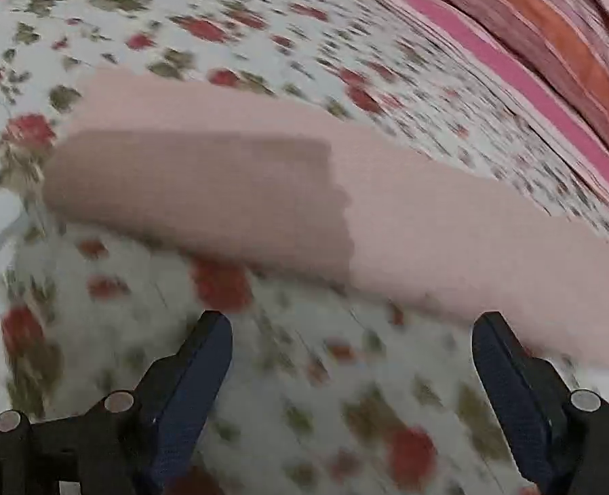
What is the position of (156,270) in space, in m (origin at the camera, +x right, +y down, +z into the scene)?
(-0.046, 0.008, 0.125)

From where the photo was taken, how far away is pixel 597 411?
0.199ft

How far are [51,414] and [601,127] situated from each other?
54.7 cm

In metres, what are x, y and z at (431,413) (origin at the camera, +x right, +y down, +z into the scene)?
(0.042, 0.058, 0.130)

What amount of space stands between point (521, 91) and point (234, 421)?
419 millimetres

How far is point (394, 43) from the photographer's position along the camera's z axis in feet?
1.006

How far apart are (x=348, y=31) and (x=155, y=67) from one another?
0.564ft

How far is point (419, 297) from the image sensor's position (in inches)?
6.14

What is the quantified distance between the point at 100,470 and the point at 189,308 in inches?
2.70

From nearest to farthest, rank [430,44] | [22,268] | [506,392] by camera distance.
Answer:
[506,392], [22,268], [430,44]

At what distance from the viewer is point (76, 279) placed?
0.375ft

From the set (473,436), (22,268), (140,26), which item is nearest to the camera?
(22,268)

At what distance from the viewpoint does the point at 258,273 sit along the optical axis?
0.448 ft

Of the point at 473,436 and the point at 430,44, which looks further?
the point at 430,44

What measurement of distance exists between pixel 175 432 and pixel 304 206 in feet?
0.341

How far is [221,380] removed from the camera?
10.1cm

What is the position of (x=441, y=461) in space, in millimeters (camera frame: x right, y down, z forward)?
(43, 73, 121)

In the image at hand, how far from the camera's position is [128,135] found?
144 mm

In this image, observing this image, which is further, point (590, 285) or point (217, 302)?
point (590, 285)

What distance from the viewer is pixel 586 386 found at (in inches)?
6.56

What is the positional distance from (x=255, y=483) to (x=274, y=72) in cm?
18.4

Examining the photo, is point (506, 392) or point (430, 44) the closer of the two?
point (506, 392)

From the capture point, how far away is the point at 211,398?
93mm
